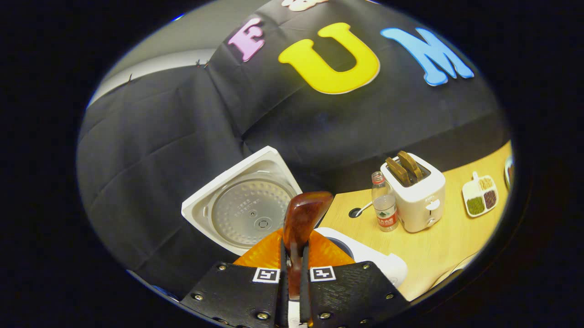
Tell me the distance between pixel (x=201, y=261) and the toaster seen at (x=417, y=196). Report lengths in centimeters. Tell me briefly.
Straight line: 107.4 centimetres.
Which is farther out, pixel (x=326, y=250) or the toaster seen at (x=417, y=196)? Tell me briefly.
the toaster seen at (x=417, y=196)
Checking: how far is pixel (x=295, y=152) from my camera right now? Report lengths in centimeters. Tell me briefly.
Close to 63.5 centimetres.
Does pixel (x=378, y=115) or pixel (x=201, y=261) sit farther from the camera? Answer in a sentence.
Pixel (x=201, y=261) sits farther back.
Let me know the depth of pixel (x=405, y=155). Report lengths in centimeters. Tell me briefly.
Close to 30.5 centimetres.
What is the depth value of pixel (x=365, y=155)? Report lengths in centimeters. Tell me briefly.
Roughly 52.4 centimetres.
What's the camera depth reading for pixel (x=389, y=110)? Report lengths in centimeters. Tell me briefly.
38.3 centimetres from the camera.
